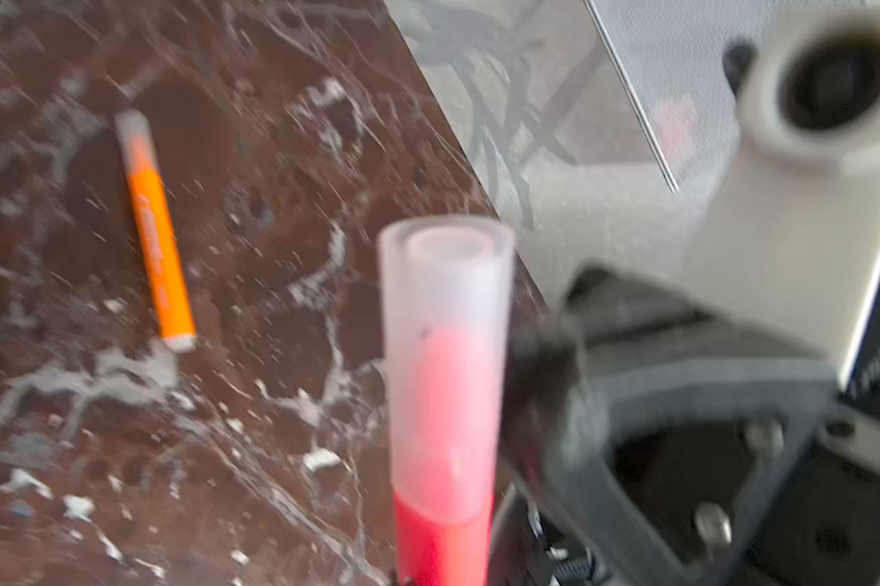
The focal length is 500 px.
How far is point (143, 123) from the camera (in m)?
0.29
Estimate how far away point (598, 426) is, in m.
0.08
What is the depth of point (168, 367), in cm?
27.3
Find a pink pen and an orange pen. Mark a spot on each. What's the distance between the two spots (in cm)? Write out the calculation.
Pink pen: pixel (439, 572), depth ≈ 7.8 cm
Orange pen: pixel (133, 128), depth ≈ 29.0 cm
Difference in the image plane ≈ 23.2 cm
Depth difference = 29.0 − 7.8 = 21.2 cm
Total distance = √(difference in the image plane² + depth difference²) = √(23.2² + 21.2²) = 31.4 cm
